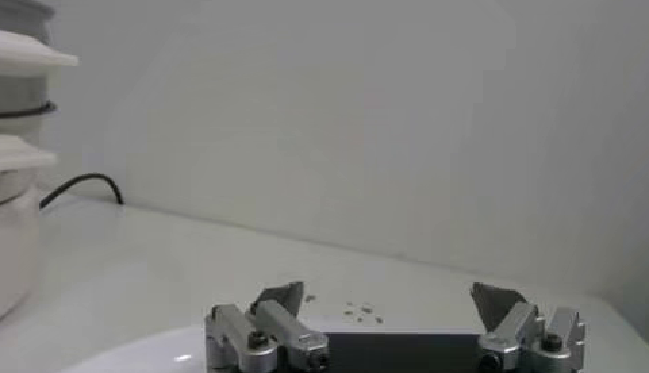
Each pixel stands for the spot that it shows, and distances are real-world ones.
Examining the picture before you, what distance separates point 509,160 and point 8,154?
46.6cm

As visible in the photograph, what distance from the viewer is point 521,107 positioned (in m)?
0.495

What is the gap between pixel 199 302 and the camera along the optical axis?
400mm

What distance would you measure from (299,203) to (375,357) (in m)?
0.430

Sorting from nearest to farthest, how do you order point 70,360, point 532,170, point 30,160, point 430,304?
point 30,160 < point 70,360 < point 430,304 < point 532,170

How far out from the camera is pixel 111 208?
1.997ft

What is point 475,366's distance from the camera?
143mm

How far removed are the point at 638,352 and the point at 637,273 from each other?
5.80 inches

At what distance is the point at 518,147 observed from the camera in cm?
50.5

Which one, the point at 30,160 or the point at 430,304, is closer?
the point at 30,160

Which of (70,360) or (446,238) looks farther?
(446,238)

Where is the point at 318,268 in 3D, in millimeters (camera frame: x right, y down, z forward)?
(-6, 92, 502)

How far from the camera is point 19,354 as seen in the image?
308mm

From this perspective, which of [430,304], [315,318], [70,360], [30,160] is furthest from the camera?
[430,304]

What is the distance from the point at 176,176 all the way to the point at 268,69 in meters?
0.189

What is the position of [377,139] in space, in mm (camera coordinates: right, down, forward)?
(66, -57, 539)

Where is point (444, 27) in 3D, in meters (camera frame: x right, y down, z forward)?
(0.138, -0.182, 0.497)

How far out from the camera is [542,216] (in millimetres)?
515

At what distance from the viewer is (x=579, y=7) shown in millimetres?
462

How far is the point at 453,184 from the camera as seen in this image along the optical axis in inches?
20.85

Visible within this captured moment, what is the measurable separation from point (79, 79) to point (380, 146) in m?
0.406

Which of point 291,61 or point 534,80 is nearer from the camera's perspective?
point 534,80

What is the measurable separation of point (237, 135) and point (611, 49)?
454 millimetres
